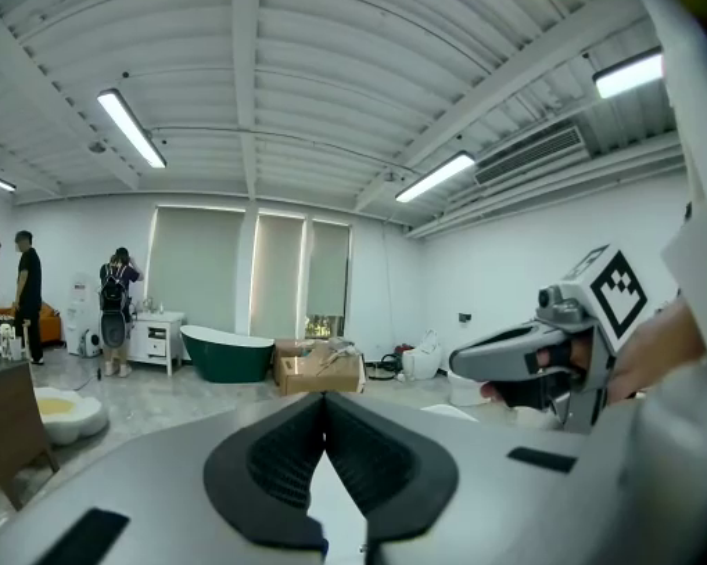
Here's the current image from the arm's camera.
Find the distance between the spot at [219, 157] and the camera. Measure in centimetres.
I'd say 208 centimetres.

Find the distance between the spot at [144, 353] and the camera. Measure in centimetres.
I'd say 182 centimetres.

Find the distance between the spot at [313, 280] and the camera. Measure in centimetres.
I'd say 345 centimetres.

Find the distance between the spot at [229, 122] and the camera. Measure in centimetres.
I'd say 157 centimetres.

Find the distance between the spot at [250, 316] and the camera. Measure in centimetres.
I'd say 300 centimetres.

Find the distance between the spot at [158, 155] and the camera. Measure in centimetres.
I'd say 142 centimetres.

